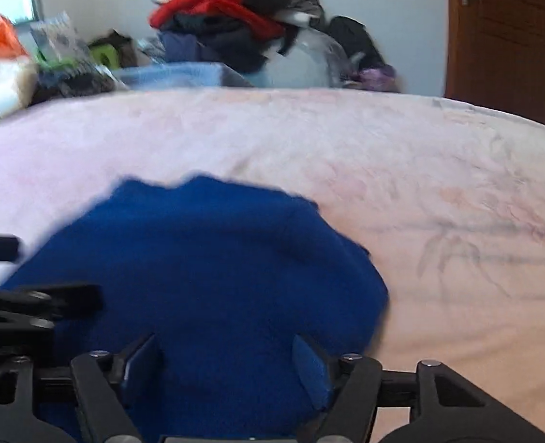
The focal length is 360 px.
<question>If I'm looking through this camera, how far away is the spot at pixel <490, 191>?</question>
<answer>31.9 centimeters</answer>
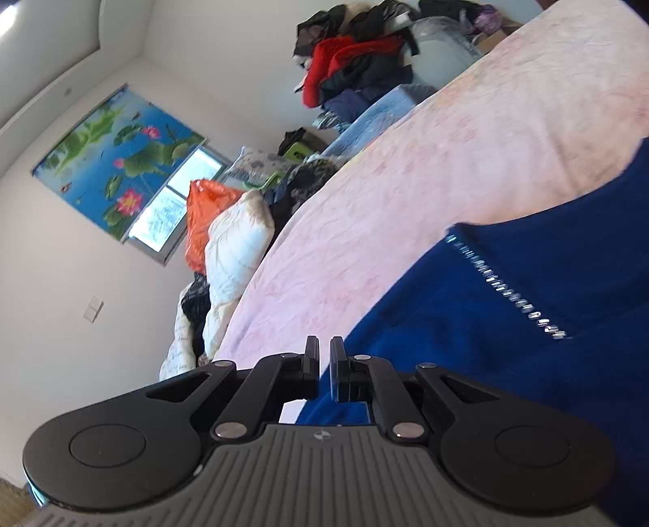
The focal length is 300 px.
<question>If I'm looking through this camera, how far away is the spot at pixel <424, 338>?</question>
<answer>20.1 centimeters</answer>
